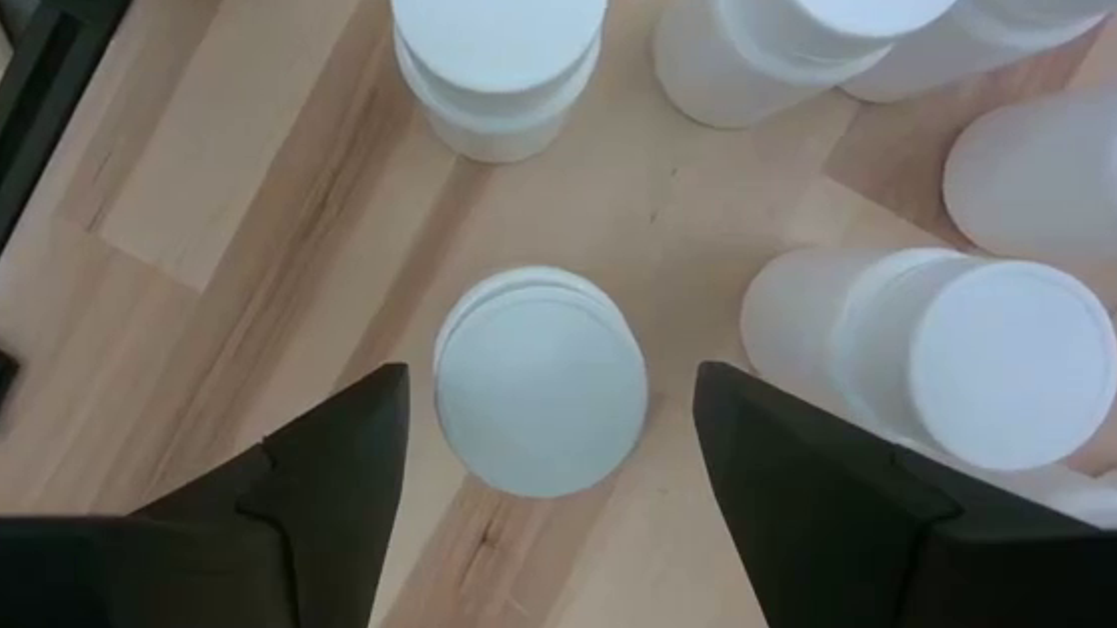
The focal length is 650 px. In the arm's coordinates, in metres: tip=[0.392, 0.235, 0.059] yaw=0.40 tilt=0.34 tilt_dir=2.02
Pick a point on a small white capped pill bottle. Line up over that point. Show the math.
Small white capped pill bottle: pixel (541, 383)
Spot straight below the gripper: (556, 386)
Gap right in the picture ≈ -0.003 m
Gap up in the picture ≈ 0.001 m
Picture right, in the arm's axes = (cos(yaw), sin(yaw)) = (cos(0.40), sin(0.40)) = (0.921, 0.389)
Picture up, in the arm's axes = (-sin(yaw), cos(yaw)) = (-0.389, 0.921)
Move = gap right · picture right + gap up · picture up = -0.003 · (0.921, 0.389) + 0.001 · (-0.389, 0.921) = (-0.003, 0.000) m
Goal = tip + move = (0.392, 0.235) + (-0.003, 0.000) = (0.389, 0.235) m
Length of the move = √((-0.003)² + 0.000²) = 0.003 m
Already lined up (within 0.02 m)? 0.003 < 0.02, so yes
